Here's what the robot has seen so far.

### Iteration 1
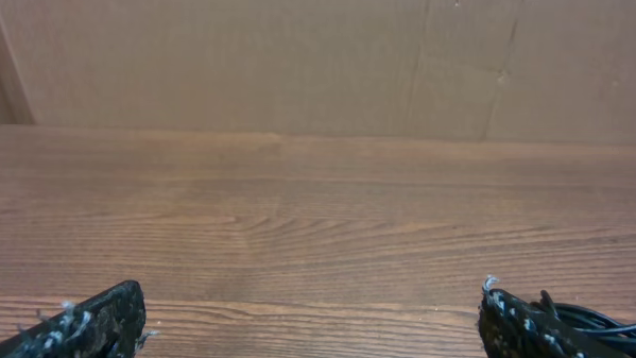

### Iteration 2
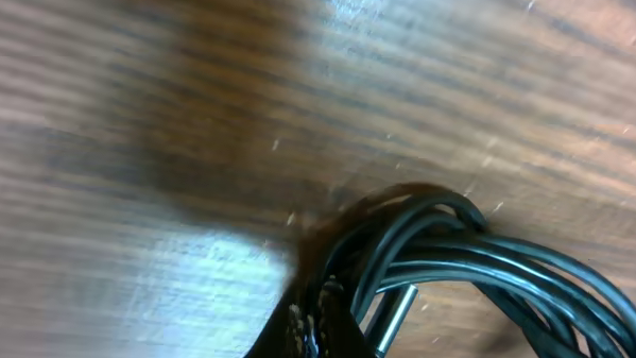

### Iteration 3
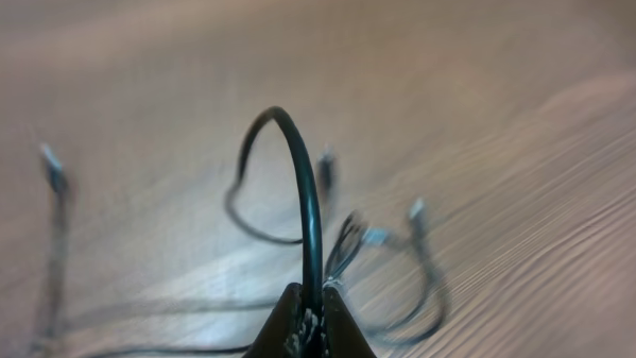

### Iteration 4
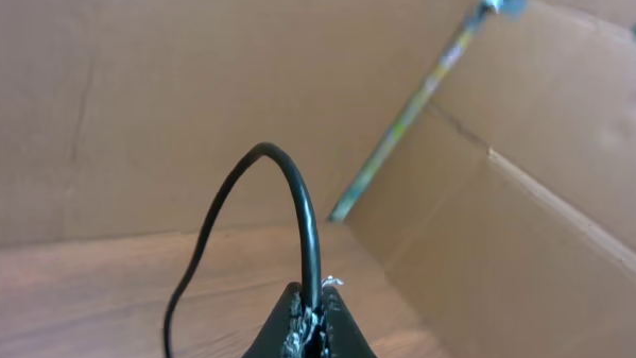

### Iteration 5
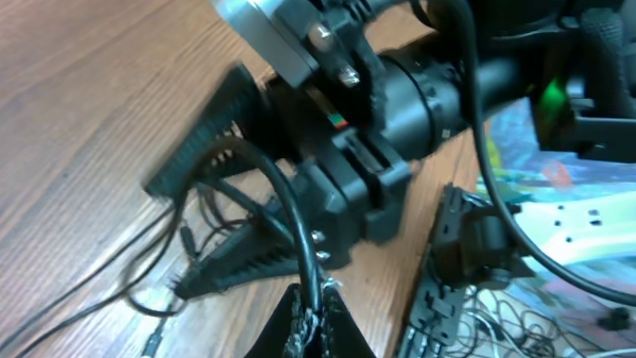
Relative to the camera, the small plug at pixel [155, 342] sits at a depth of 370 mm.
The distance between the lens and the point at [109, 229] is 407 mm.
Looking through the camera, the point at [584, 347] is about 1365 mm away.
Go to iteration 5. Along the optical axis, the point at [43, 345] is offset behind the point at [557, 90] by 175 mm.
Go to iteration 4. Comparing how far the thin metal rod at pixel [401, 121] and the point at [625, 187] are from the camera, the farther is the thin metal rod at pixel [401, 121].
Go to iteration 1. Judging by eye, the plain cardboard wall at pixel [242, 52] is 559 mm from the camera.
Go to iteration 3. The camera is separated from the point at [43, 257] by 334 mm.
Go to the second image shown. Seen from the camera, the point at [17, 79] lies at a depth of 76 mm.
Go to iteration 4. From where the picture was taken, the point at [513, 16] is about 779 mm away.
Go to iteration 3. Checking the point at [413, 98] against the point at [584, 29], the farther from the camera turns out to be the point at [584, 29].
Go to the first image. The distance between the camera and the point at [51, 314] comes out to 280 mm.
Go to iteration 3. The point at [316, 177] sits 411 mm from the camera.
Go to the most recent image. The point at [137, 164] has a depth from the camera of 452 mm.
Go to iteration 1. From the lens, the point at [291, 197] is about 443 mm away.
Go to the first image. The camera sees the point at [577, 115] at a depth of 605 mm.
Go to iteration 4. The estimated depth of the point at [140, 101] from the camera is 533 mm.
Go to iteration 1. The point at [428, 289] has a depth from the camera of 316 mm.
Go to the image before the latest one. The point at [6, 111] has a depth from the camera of 448 mm.
